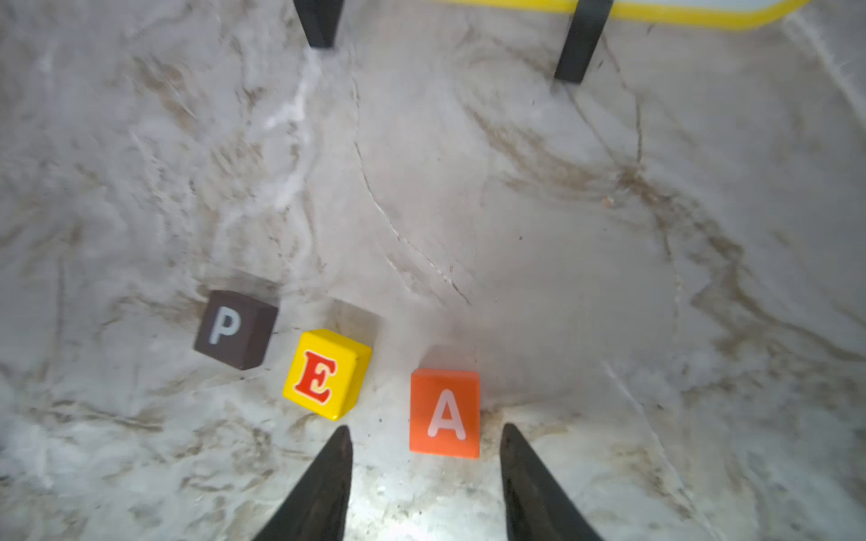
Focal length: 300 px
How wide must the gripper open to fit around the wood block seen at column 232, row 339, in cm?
Around 3.3 cm across.
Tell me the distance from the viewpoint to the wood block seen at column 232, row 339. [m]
About 0.146 m from the camera.
